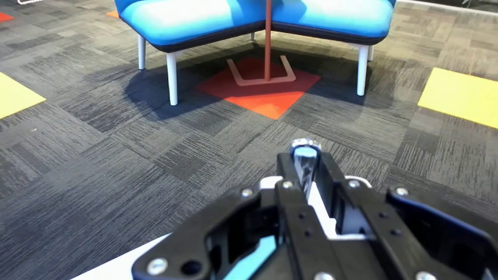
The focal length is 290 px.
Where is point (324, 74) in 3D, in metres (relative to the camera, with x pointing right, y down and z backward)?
(0.536, -0.489, -2.091)

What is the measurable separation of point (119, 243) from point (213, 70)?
1.41 m

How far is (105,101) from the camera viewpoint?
1745mm

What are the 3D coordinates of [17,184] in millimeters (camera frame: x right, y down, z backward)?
(-1004, 188, -1229)

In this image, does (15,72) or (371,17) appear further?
(15,72)

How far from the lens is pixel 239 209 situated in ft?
0.36

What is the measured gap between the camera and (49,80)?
1930 mm

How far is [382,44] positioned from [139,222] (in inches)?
96.16

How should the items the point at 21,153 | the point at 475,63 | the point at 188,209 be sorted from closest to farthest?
the point at 188,209 < the point at 21,153 < the point at 475,63

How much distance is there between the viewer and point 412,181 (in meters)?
1.29

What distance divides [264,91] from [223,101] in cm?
28.7

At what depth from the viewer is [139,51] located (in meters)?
2.02

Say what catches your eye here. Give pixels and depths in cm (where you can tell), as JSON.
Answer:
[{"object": "bowl", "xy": [252, 258]}, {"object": "shiny handle", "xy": [305, 157], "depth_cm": 15.8}]

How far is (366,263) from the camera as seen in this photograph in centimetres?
8.5

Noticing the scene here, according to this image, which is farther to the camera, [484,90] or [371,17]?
[484,90]

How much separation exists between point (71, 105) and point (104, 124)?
0.33 metres

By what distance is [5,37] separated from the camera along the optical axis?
2.48 m

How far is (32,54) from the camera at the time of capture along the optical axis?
2.23m
